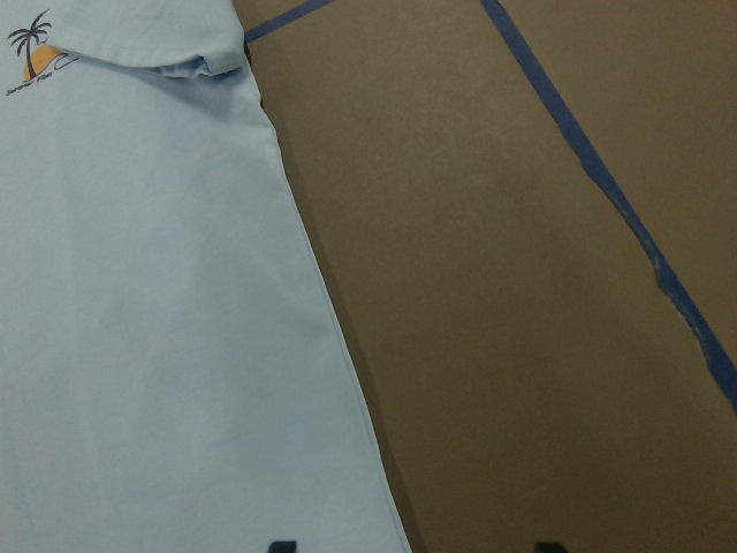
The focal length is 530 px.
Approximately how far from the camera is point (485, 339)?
10.00 inches

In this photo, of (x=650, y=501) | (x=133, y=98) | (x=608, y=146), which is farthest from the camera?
(x=133, y=98)

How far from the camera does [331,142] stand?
1.026 feet

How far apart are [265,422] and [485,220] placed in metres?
0.150

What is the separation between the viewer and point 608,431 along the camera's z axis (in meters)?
0.229

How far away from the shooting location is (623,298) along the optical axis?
24.5 cm

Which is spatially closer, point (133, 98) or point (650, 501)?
point (650, 501)

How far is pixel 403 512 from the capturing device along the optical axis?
0.237 m

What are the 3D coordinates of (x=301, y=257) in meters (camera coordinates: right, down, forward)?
(-0.037, -0.009, 0.290)

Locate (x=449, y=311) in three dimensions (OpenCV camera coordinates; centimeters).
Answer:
(3.9, 1.8, 26.2)

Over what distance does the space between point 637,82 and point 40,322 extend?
361 millimetres

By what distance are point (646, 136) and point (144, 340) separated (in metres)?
0.286

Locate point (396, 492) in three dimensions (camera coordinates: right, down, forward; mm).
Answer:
(12, 98, 240)

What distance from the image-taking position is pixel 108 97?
366mm

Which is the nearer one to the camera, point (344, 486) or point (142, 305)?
point (344, 486)

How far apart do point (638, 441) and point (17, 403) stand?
0.321 meters

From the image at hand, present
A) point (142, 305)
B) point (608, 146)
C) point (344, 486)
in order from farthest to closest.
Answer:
1. point (142, 305)
2. point (608, 146)
3. point (344, 486)

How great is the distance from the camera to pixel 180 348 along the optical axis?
0.946 feet

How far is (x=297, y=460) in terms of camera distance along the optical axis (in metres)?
0.254

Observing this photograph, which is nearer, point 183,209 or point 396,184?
point 396,184

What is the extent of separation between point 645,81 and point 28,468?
387mm

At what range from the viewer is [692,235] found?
247mm

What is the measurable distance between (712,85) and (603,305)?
0.130m
